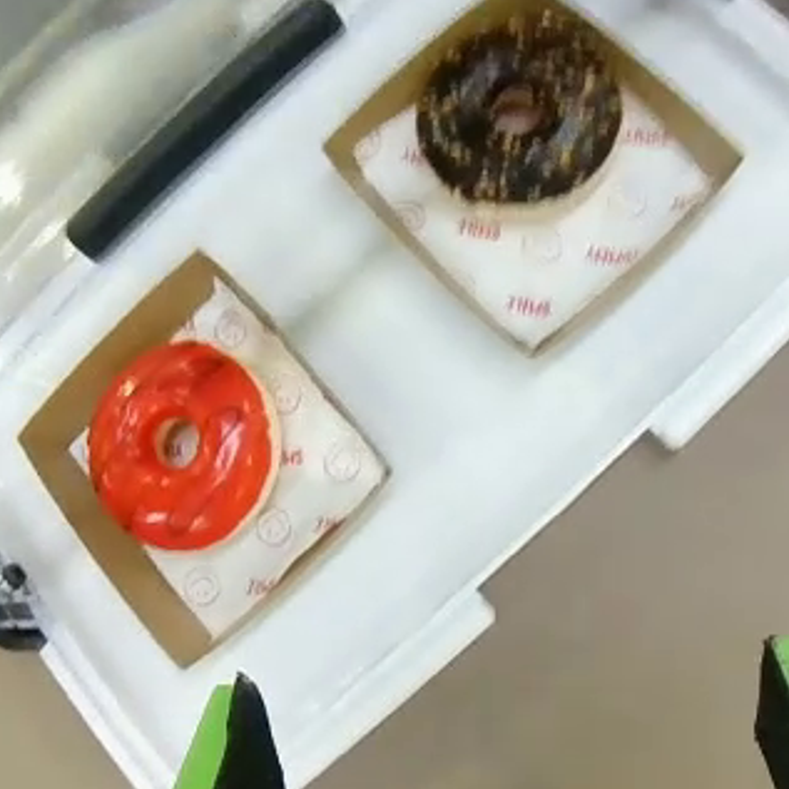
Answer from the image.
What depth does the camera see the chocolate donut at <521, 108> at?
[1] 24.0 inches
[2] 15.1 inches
[2]
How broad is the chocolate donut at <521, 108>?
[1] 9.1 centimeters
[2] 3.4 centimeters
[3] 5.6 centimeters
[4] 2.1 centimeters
[1]
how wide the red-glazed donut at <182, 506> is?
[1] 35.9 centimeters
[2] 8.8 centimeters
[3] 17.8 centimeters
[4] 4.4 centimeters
[2]
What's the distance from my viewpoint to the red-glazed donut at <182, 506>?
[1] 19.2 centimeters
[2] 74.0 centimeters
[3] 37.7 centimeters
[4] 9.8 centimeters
[3]
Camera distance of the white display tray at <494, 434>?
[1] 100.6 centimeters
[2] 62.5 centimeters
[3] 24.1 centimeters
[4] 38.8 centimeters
[4]
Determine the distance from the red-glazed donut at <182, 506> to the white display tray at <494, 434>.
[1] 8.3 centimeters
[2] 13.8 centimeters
[2]
